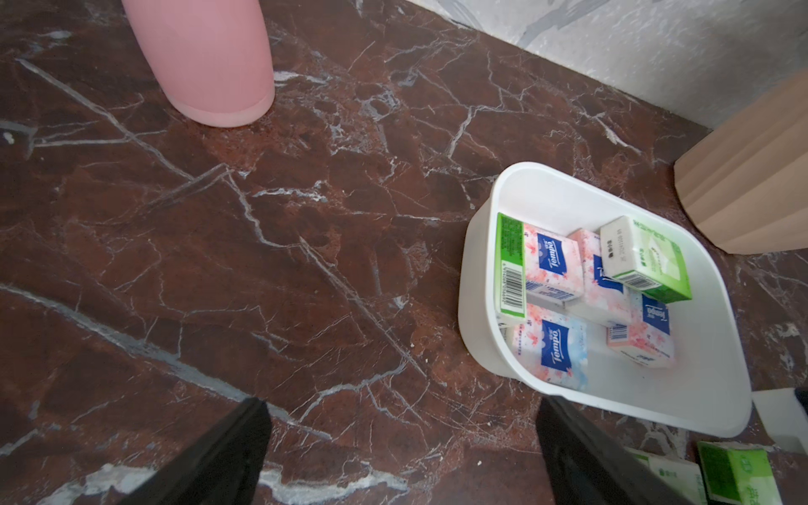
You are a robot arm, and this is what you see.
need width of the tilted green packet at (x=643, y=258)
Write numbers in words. six centimetres
